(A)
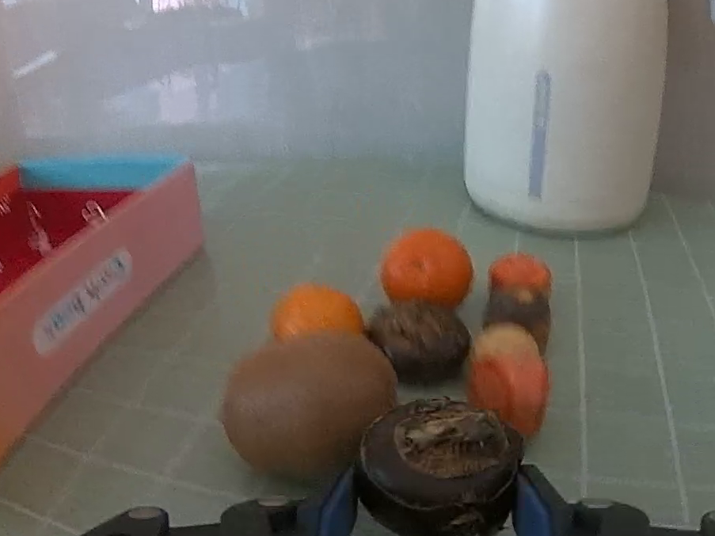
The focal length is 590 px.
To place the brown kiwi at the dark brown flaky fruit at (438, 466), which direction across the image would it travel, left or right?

Right

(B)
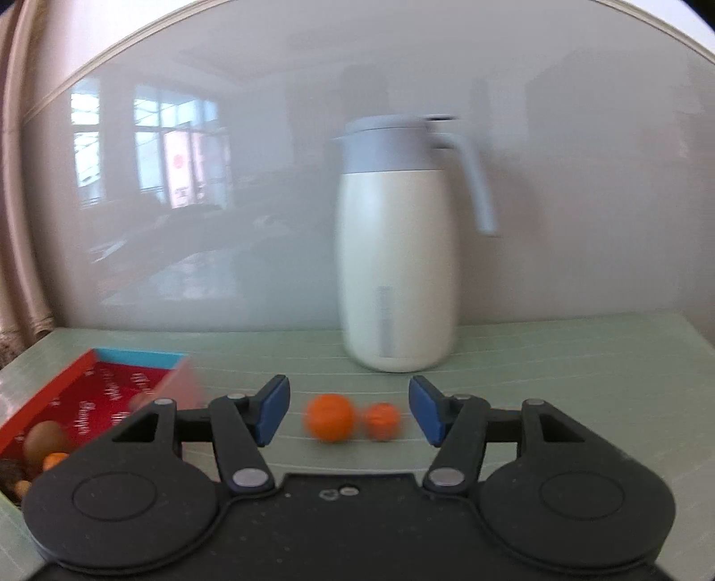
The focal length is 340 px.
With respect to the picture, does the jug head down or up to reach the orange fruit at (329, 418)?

Down

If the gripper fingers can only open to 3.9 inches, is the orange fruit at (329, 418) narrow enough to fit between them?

Yes

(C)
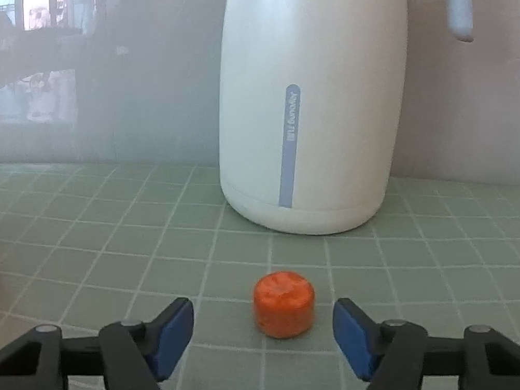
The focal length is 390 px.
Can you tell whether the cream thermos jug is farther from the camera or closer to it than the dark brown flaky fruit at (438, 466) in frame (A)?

Farther

